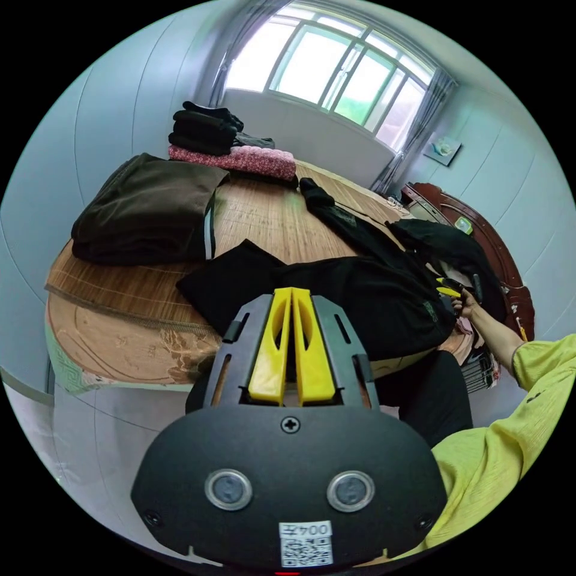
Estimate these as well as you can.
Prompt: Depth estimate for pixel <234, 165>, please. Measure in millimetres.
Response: It's roughly 572 mm from the lens.

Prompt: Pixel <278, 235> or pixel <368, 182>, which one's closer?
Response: The nearer one is pixel <278, 235>.

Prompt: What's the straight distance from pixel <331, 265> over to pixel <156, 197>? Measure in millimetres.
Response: Best guess: 418 mm.

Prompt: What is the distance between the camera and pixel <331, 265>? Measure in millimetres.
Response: That's 428 mm.

